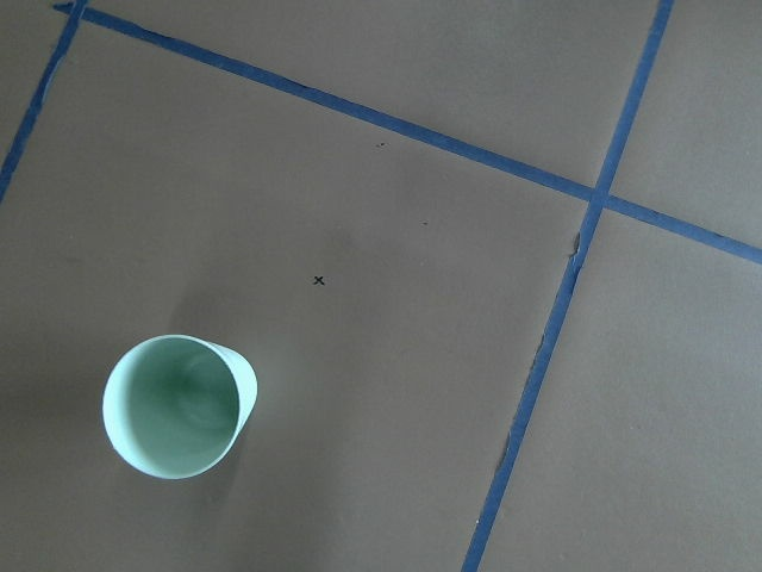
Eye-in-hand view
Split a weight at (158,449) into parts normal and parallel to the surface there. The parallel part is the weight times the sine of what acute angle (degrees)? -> 85 deg
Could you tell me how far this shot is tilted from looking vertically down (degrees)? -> 4 deg
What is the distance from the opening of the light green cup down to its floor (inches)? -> 3.2 in
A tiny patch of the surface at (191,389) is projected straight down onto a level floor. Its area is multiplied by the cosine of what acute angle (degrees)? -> 14 deg
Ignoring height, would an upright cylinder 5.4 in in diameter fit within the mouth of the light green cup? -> no
